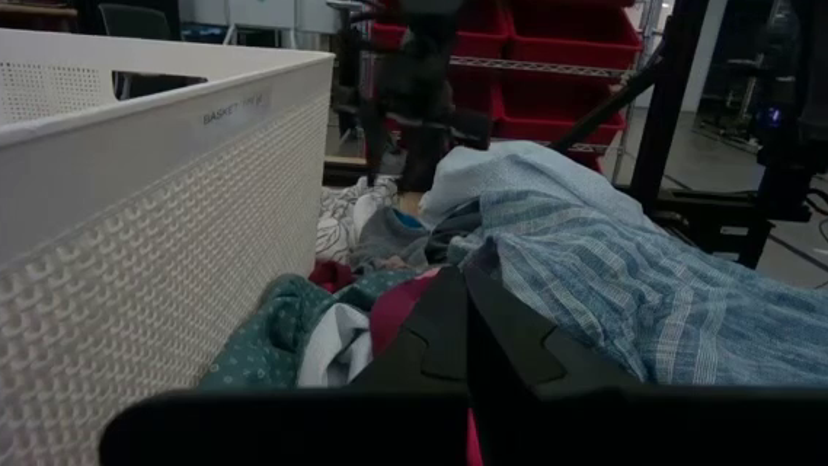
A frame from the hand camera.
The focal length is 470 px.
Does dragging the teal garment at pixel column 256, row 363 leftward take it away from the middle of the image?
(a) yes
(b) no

(a)

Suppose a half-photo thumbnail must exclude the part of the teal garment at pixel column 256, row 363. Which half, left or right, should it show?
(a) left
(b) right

(b)

